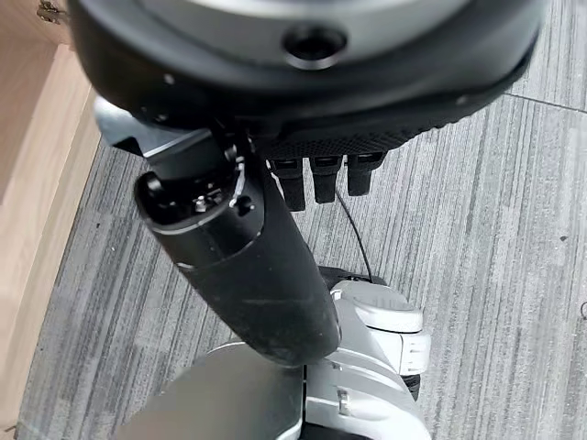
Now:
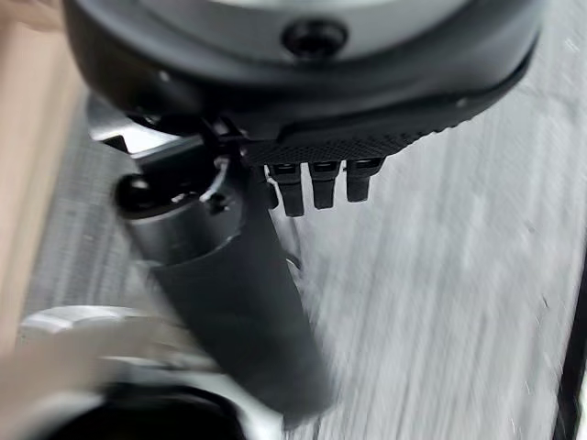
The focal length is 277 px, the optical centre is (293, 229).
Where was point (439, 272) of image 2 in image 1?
[469, 286]
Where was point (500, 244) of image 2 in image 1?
[533, 256]
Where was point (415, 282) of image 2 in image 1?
[444, 296]
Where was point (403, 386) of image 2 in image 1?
[433, 407]
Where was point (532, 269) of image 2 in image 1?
[568, 282]
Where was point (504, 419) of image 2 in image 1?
out of view
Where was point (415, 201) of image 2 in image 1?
[441, 211]
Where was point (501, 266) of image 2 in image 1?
[535, 279]
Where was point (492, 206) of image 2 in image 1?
[523, 217]
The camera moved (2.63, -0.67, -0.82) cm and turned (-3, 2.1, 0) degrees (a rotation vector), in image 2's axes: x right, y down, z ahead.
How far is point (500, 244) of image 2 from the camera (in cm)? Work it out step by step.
Same point in image 1: (533, 256)
Lens distortion: small
Without the rotation = (533, 256) rotated by (3, -2.1, 0) degrees = (515, 241)
Parallax in x = 515 - 500 = 15 px
Pixels from centre = 515 - 293 = 222 px
Depth = (focal length * move right - pixels from centre * move ahead) / parallax = (277 * 2.63 - 222 * (-0.82)) / 15 = (728.51 - (-182.04)) / 15 = 910.55 / 15 = 60.7 cm
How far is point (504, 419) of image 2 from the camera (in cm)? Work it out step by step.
Same point in image 1: out of view, so can't triangulate
Estimated depth ~ 58.4 cm
